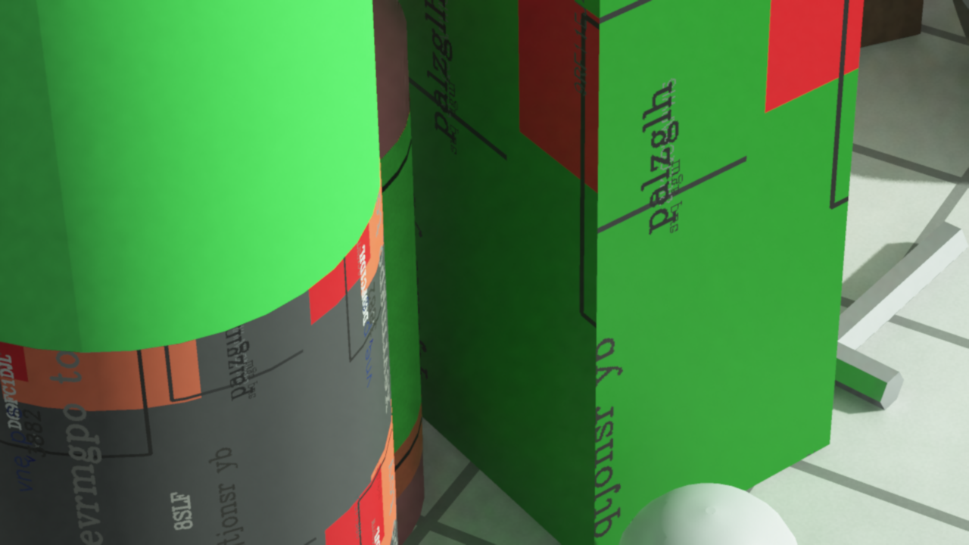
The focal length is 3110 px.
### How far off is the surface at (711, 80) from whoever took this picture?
23.9 in.

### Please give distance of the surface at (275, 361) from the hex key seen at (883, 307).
10.0 in.

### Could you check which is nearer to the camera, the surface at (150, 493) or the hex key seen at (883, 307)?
The surface at (150, 493).

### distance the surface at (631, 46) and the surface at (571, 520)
5.0 in.

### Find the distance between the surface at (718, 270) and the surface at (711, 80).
2.0 in.

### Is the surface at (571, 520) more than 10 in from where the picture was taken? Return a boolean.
True

